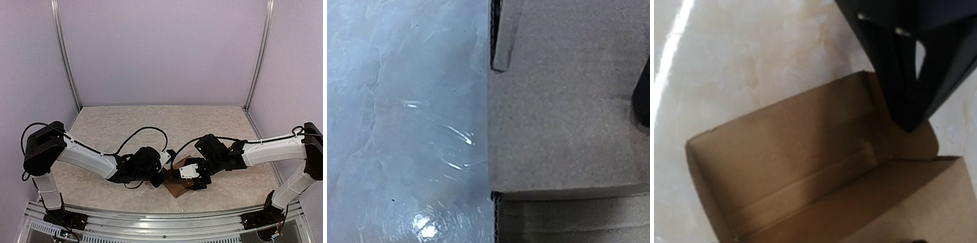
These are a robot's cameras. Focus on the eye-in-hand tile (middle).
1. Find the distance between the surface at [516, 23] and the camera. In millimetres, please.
85
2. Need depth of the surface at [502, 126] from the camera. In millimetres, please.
76
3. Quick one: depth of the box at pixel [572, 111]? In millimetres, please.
76
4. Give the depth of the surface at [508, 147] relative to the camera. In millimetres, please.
74
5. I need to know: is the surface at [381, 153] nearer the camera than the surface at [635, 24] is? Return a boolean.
false
